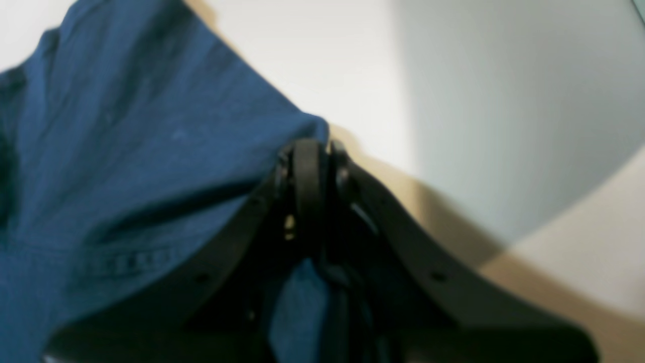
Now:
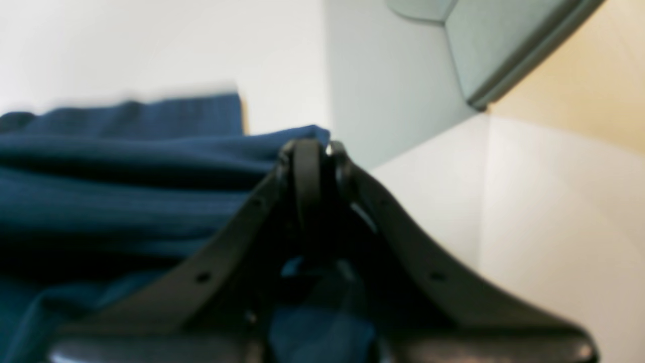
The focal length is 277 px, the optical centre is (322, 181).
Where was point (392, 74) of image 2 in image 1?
[531, 16]
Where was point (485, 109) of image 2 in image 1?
out of view
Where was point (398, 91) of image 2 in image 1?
[549, 51]
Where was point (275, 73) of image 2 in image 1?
[304, 66]
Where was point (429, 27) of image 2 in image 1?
out of view
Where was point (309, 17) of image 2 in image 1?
out of view
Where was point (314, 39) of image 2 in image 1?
out of view
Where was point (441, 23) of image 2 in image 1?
out of view
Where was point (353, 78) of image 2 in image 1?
[451, 44]
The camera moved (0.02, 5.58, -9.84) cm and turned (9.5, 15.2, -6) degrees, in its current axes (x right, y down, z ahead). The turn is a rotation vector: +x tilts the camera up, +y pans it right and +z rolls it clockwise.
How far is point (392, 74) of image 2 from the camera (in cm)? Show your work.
In image 1: (531, 16)
Lens distortion: small
Corrected for the turn = (531, 16) rotated by (-9.5, -15.2, 6) degrees = (434, 105)
Shift in x = 434 - 392 = 42 px
Pixels from centre = 434 - 322 = 112 px
Depth = (focal length · move right - pixels from centre · move ahead) / shift = (277 · 0.02 - 112 · (-9.84)) / 42 = (5.54 - (-1102.08)) / 42 = 1107.62 / 42 = 26.4 cm
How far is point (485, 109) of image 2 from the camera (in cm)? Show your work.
In image 1: out of view, so can't triangulate
Depth by eye ≈ 25.9 cm
